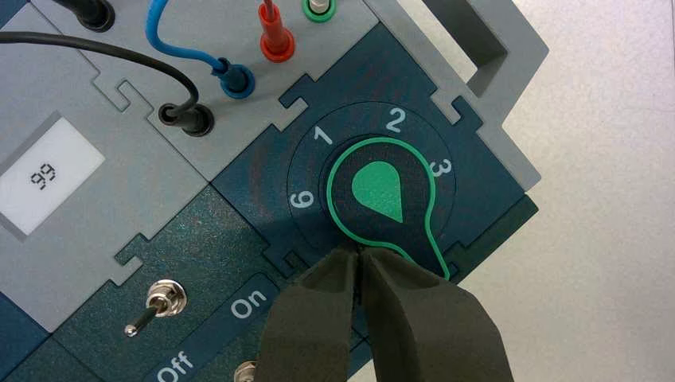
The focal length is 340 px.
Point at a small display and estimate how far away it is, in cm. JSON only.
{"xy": [55, 166], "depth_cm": 13.2}
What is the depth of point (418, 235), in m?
0.127
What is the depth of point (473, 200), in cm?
14.0
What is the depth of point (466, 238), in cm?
14.2
